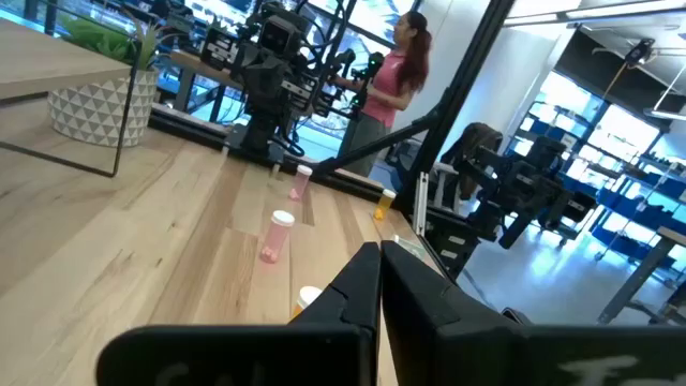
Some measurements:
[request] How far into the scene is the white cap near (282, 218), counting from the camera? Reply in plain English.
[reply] Close to 40.8 cm.
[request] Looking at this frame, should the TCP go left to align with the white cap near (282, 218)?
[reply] yes
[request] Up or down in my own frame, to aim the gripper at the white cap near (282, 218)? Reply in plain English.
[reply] Move the gripper down.
